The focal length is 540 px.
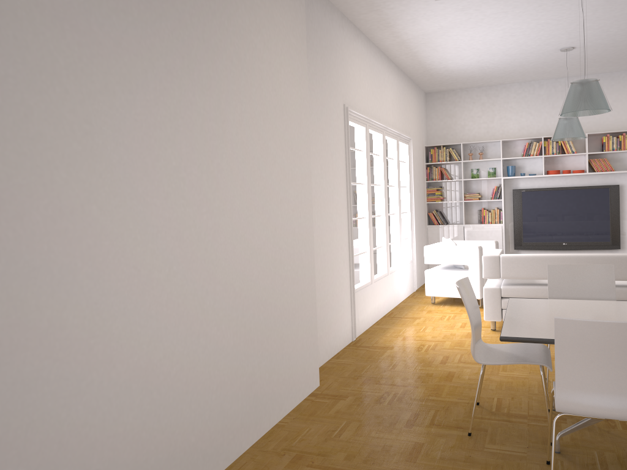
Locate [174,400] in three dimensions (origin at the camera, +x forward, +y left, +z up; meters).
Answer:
(2.66, 0.68, -0.87)

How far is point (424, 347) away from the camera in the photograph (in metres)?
5.45

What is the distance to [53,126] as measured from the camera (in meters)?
2.02

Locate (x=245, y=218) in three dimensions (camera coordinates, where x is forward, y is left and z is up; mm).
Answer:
(3352, 422, 30)

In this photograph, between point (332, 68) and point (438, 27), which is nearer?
point (332, 68)

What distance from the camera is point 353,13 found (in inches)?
228

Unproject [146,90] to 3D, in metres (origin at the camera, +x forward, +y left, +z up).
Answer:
(2.52, 0.78, 0.62)

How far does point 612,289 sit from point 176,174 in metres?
3.36

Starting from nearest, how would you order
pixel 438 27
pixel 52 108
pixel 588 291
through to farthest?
pixel 52 108
pixel 588 291
pixel 438 27

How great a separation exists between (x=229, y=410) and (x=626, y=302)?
2757mm

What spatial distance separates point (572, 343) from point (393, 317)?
4.50 m

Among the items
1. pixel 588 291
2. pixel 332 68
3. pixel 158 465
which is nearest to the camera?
pixel 158 465

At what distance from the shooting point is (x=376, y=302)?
6750 mm

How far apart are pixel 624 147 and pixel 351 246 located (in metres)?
5.73

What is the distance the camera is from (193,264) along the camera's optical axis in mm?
2836

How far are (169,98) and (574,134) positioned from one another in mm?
6325

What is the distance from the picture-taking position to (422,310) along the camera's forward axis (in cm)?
730

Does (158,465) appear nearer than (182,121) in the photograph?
Yes

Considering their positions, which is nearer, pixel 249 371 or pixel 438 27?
pixel 249 371

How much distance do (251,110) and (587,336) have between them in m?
2.28

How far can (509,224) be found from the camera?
9720 millimetres

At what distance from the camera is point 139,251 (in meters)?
2.45

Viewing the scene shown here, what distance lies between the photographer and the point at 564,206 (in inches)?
366
